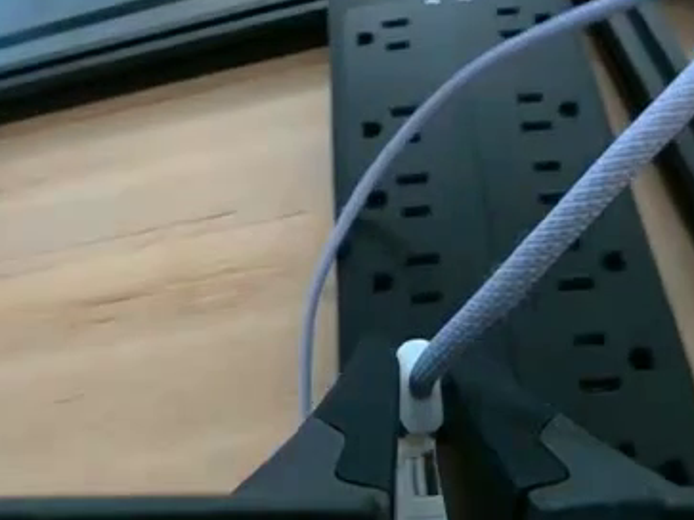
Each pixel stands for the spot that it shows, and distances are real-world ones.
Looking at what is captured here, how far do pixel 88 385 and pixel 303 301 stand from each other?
0.088 m

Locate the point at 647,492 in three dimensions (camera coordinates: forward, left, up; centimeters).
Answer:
(5.6, -2.8, -2.1)

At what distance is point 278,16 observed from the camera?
11.76 inches

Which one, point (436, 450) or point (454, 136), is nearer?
point (436, 450)

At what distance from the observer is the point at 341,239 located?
199 millimetres

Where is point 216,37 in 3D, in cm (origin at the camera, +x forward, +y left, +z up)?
(30.3, 6.3, 10.8)

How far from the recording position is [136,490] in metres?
0.211

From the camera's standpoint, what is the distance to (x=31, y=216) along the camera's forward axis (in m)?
0.292

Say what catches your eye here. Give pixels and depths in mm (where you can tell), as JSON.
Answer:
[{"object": "black power strip", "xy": [511, 236]}, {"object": "USB plug", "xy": [413, 415], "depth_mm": 93}]

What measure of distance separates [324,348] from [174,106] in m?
0.159

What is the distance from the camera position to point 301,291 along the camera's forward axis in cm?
23.7

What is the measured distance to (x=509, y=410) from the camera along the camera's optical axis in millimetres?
76

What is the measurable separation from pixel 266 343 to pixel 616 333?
0.121 m

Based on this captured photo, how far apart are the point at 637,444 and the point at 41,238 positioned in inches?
10.04

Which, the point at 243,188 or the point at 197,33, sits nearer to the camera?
the point at 243,188

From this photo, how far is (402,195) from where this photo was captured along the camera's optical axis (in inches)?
7.92

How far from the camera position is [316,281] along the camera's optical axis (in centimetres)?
22.3

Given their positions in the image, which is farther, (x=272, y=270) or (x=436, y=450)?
(x=272, y=270)
